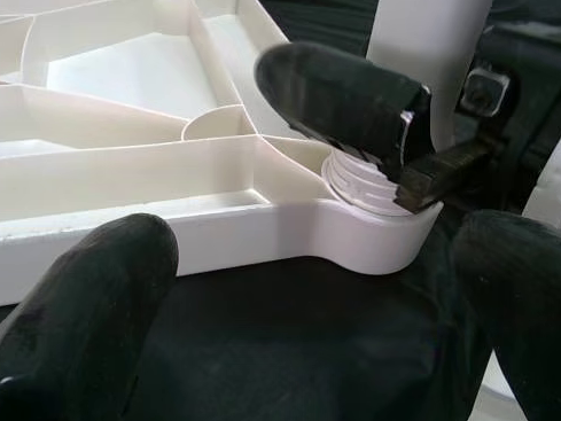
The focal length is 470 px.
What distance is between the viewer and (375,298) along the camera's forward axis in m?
0.174

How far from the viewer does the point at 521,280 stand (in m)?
0.078

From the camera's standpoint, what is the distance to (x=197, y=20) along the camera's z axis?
297 millimetres

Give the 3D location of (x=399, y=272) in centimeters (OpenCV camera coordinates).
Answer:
(4.8, 2.5, 18.6)

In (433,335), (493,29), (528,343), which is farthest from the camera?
(433,335)

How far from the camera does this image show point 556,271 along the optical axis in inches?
2.81

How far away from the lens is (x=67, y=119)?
0.201 metres

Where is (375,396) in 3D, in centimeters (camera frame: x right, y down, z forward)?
(3.0, 5.9, 14.6)

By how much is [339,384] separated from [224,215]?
0.067 metres

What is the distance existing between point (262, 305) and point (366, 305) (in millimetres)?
39

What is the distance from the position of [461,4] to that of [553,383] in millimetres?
99

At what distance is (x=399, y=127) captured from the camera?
122 mm

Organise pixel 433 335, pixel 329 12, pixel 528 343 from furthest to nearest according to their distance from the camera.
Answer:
pixel 329 12 → pixel 433 335 → pixel 528 343

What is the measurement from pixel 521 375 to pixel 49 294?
75mm

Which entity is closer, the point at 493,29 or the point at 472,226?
the point at 472,226

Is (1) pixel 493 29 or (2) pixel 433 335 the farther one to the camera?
(2) pixel 433 335

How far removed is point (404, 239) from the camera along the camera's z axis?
0.172m

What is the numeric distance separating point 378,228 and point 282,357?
5.6 cm

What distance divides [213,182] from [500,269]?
12.7cm

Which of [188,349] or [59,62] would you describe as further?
[59,62]

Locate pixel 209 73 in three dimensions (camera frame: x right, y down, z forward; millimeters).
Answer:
(-42, -80, 269)

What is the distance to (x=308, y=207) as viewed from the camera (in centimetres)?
16.7

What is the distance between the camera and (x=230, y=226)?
0.527 ft
